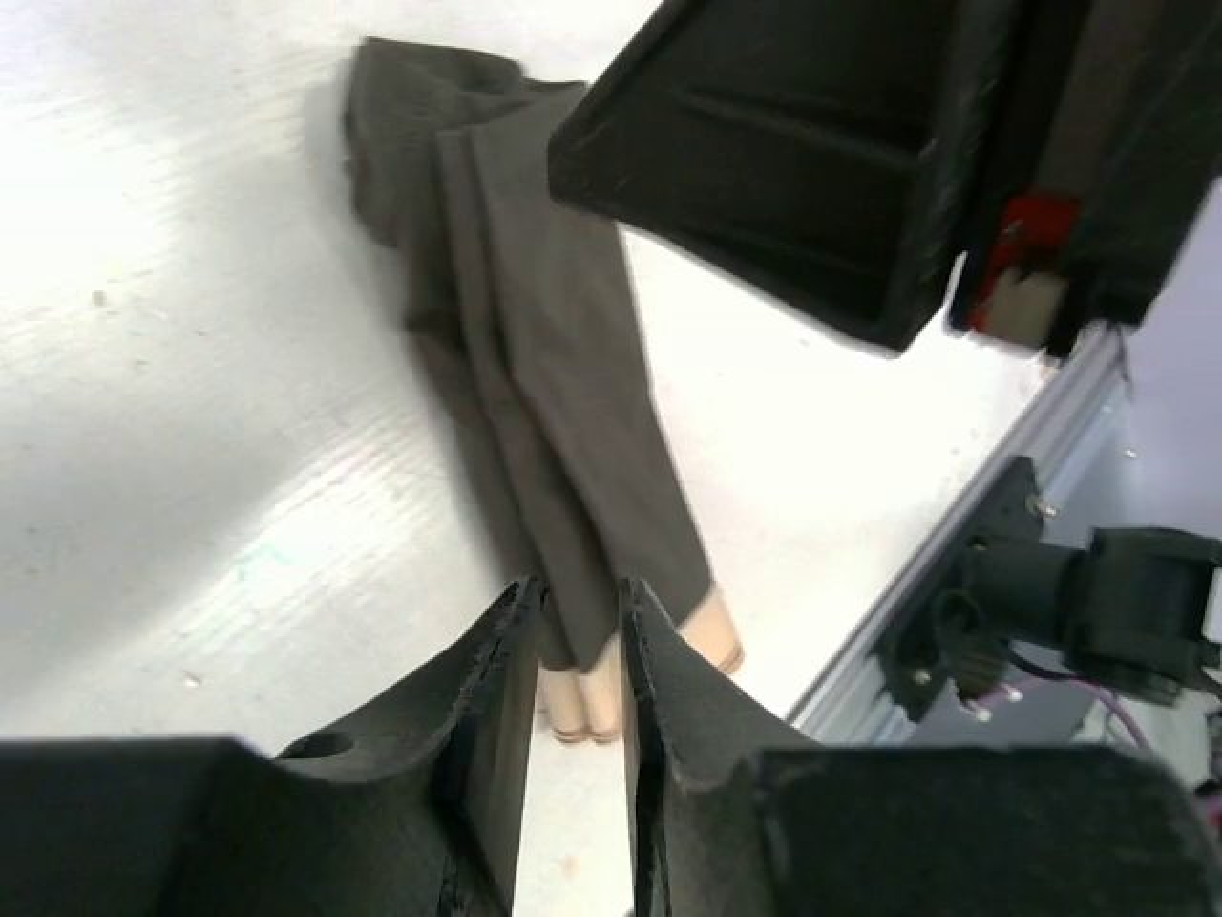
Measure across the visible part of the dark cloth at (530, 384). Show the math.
True size ≈ 19.8 cm
Opposite edges: (443, 48), (601, 653)
Size in pixels = sqrt((601 - 443)^2 + (653 - 48)^2) = 625 px
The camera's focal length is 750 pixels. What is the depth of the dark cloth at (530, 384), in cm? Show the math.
Distance from the camera = focal length * true size / size in pixels = 750 * 19.8 / 625 = 23.8 cm
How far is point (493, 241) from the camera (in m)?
0.21
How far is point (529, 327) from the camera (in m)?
0.23
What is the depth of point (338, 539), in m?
0.23
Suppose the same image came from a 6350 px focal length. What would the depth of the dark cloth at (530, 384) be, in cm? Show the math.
Distance from the camera = focal length * true size / size in pixels = 6350 * 19.8 / 625 = 201.2 cm
